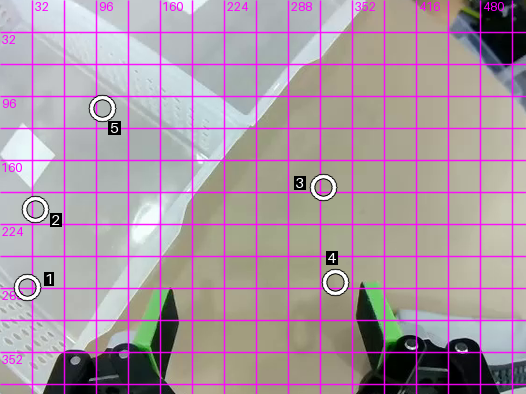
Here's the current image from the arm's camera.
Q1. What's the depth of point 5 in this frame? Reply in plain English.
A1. 257mm or so.

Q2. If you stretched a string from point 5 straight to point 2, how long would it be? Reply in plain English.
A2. The distance is about 101mm.

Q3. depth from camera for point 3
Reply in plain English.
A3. Somewhere near 279mm.

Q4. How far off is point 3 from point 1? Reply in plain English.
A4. The distance is about 263mm.

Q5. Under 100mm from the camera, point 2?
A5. Nope.

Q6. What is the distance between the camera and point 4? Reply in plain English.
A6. About 269mm from the camera.

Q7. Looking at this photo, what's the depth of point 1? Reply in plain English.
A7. The depth is 227mm.

